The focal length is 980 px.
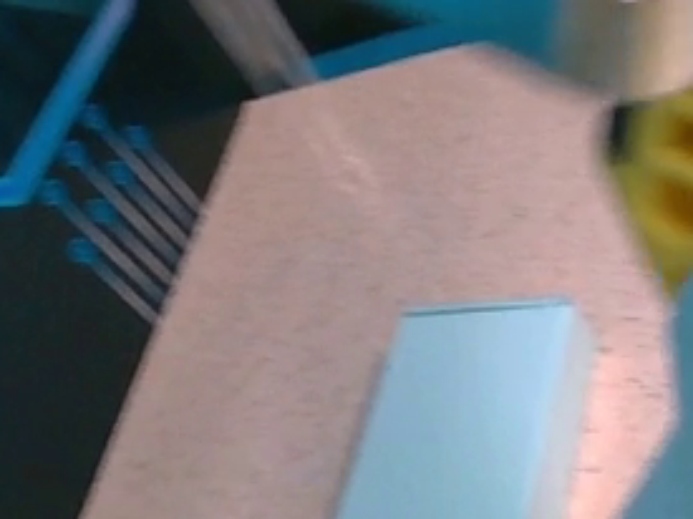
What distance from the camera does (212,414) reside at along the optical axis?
647 millimetres

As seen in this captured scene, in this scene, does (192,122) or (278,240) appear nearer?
(278,240)

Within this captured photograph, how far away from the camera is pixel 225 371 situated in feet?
2.19

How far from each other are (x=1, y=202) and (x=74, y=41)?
0.14 meters

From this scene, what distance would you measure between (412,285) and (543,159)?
12.3 cm

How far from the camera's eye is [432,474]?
476 millimetres

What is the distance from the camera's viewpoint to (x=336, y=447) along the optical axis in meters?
0.57

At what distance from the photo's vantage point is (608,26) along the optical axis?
6.4 centimetres

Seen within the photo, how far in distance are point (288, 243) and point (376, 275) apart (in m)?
0.10

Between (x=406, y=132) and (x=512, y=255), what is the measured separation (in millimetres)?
174

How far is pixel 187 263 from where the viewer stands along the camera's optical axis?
2.538 ft

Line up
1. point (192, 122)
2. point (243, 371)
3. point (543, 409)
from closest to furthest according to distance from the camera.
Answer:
point (543, 409), point (243, 371), point (192, 122)

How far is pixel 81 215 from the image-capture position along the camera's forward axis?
0.70 m

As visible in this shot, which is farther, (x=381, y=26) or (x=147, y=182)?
(x=381, y=26)

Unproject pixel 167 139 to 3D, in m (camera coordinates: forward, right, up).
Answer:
(0.785, -0.137, 0.091)

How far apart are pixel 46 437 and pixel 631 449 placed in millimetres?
369

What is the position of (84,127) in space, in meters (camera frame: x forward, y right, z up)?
(0.714, -0.182, 0.091)

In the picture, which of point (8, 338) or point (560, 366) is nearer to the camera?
point (560, 366)

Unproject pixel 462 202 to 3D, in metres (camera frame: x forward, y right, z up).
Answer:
(0.663, 0.078, 0.037)

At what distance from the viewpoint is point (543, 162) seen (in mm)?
651

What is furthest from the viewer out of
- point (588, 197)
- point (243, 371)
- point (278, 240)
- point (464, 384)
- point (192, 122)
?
point (192, 122)

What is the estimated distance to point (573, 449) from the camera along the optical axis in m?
0.49

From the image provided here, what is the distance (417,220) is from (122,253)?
21.5 centimetres
